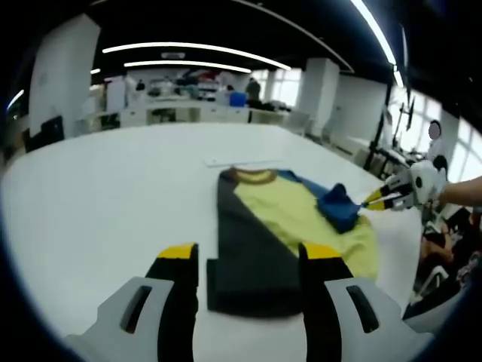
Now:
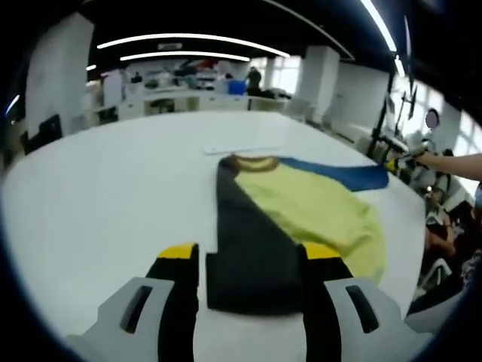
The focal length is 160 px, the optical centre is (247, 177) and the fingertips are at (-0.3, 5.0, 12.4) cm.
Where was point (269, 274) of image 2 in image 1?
[267, 278]
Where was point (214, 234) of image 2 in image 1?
[214, 242]
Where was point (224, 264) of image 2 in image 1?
[224, 270]
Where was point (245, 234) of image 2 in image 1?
[244, 243]
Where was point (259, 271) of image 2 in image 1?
[257, 275]
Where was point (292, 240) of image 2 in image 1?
[288, 248]
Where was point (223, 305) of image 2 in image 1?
[222, 307]
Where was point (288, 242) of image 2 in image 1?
[285, 250]
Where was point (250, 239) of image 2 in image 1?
[249, 247]
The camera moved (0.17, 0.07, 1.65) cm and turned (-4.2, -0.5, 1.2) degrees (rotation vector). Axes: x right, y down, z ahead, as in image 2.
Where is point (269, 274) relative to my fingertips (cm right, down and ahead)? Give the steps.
In image 1: (267, 278)
Lens distortion: too large to triangulate
Depth ≈ 14.4 cm
Right of the camera ≈ 2.3 cm
Down from the camera ≈ 10.1 cm
Offset = (right, down, depth) − fingertips = (2.3, 10.1, 14.4) − (-0.3, 5.0, 12.4) = (2.6, 5.1, 2.0) cm
Is that point where the fingertips would close? no
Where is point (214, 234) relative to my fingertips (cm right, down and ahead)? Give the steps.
In image 1: (214, 242)
Lens distortion: small
Without the rotation = (214, 242) rotated by (4.2, 0.5, -1.2) degrees = (218, 229)
Shift in y = 229 − 234 = -5 px, too small to triangulate
Depth ≈ 21.6 cm
Right of the camera ≈ -4.8 cm
Down from the camera ≈ 8.1 cm
Offset = (right, down, depth) − fingertips = (-4.8, 8.1, 21.6) − (-0.3, 5.0, 12.4) = (-4.5, 3.1, 9.2) cm
Is that point where the fingertips would close? no
